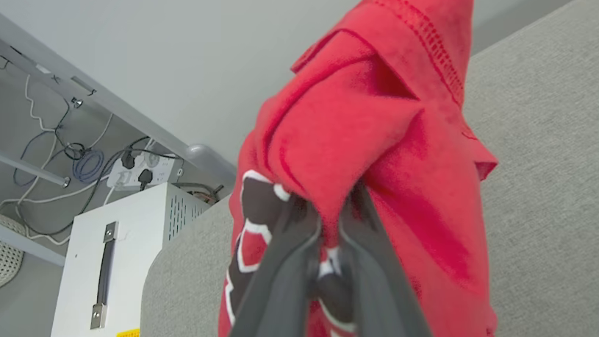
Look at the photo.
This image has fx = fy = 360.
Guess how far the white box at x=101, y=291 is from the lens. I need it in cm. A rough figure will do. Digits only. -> 68
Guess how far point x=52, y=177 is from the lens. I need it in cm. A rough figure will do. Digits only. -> 112
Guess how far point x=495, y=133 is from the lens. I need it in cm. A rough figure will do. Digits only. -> 30
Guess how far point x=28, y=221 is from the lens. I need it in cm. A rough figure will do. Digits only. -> 118
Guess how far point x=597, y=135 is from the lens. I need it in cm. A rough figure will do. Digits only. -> 26
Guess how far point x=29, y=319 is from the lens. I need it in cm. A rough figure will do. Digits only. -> 98
